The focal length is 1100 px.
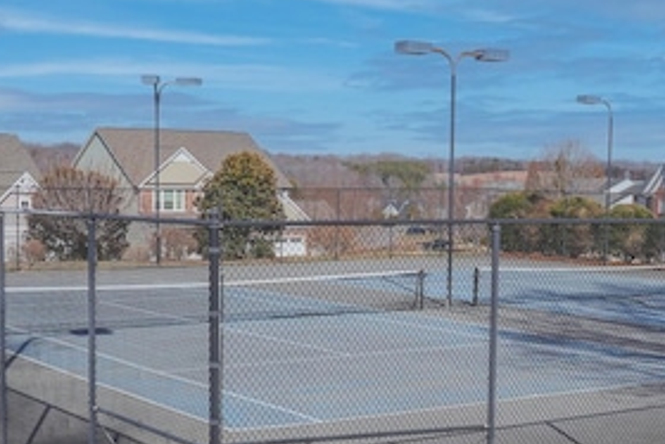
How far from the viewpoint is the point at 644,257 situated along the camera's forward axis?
132ft

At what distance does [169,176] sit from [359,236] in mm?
30176

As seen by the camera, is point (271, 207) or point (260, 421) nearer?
point (260, 421)

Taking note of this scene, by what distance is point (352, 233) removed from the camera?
115 ft

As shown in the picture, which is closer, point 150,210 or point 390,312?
point 390,312

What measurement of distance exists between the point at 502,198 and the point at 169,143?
2507cm

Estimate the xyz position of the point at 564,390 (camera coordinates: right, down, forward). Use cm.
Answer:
(339, 247, 1596)

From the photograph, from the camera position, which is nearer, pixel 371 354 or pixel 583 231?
pixel 371 354

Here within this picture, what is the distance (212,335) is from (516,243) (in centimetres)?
3330

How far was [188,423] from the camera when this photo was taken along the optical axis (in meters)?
13.6

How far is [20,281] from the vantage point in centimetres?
3429

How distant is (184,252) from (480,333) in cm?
1944

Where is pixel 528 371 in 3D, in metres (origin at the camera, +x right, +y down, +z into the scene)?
(3.21, 2.45, 17.90)

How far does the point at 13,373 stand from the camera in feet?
53.7

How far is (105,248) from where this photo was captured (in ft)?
109

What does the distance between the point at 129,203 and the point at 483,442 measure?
150ft

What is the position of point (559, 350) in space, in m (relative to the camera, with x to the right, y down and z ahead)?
(4.28, 2.42, 20.57)

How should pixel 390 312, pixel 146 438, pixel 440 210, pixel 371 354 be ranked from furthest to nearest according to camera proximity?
1. pixel 440 210
2. pixel 390 312
3. pixel 371 354
4. pixel 146 438

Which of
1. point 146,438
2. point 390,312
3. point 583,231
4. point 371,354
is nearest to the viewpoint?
point 146,438

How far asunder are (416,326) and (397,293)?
242 inches

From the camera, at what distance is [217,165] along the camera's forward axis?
6773cm

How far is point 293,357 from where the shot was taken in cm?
1975
